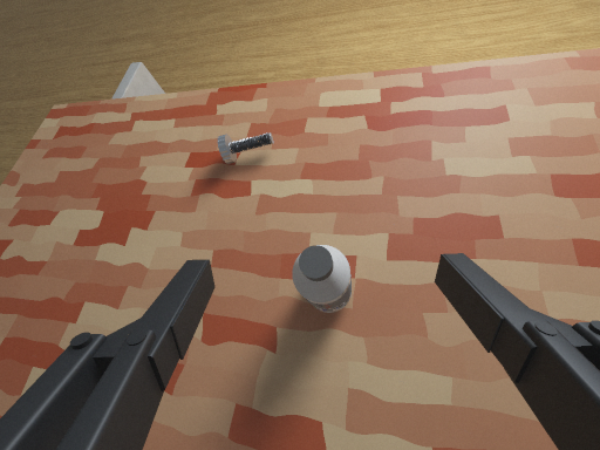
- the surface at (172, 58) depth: 180.0 cm.
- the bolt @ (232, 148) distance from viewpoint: 44.0 cm.
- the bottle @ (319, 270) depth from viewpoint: 22.6 cm.
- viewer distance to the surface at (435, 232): 34.6 cm.
